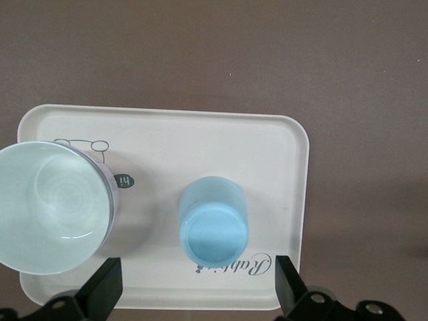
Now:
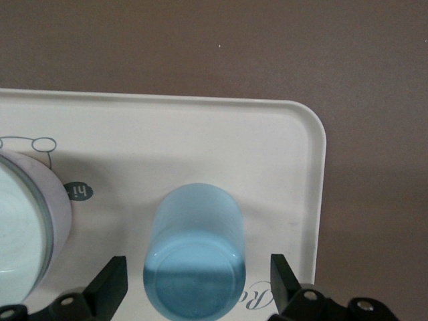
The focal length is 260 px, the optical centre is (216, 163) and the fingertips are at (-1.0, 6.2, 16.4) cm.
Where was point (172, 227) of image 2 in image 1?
[198, 201]
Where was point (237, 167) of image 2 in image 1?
[242, 164]
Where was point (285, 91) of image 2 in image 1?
[279, 108]
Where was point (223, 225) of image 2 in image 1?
[233, 202]
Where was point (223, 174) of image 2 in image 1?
[232, 169]
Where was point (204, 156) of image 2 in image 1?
[218, 156]
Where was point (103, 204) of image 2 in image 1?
[142, 191]
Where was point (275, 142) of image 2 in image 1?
[271, 146]
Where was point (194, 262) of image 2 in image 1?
[214, 223]
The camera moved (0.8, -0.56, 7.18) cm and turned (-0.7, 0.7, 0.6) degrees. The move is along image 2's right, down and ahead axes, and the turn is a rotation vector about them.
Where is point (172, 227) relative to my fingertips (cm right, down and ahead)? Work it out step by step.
Same point in image 1: (198, 201)
Lens distortion: small
Corrected for the turn = (198, 201) rotated by (0.7, -0.7, -0.6) degrees = (195, 198)
Shift in y = 198 − 227 = -29 px
Pixels from centre = 198 − 163 = 35 px
Depth = (focal length × move down − pixels from centre × move ahead) / shift = (260 × (-0.56) − 35 × 7.18) / (-29) = (-145.6 − 251.3) / (-29) = -396.9 / (-29) = 13.7 cm
Right of the camera = (x − centre x) × depth / focal length = (172 − 216) × 13.7 / 260 = -2.3 cm
Down from the camera = (y − centre y) × depth / focal length = (227 − 163) × 13.7 / 260 = 3.4 cm
From the fingertips = (right, down, depth) − fingertips = (-2.3, 3.4, 13.7) − (-1.0, 6.2, 16.4) = (-1.3, -2.8, -2.7) cm
Between the fingers? no
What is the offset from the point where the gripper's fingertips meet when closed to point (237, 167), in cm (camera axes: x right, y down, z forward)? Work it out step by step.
Same point in image 1: (242, 164)
Lens distortion: small
Corrected for the turn = (242, 164) rotated by (0.7, -0.7, -0.6) degrees = (239, 161)
Shift in y = 161 − 167 = -6 px, too small to triangulate
Estimated depth ≈ 21.5 cm
Right of the camera = (x − centre x) × depth / focal length = (237 − 216) × 21.5 / 260 = 1.7 cm
Down from the camera = (y − centre y) × depth / focal length = (167 − 163) × 21.5 / 260 = 0.3 cm
From the fingertips = (right, down, depth) − fingertips = (1.7, 0.3, 21.5) − (-1.0, 6.2, 16.4) = (2.7, -5.9, 5.1) cm
Between the fingers? no
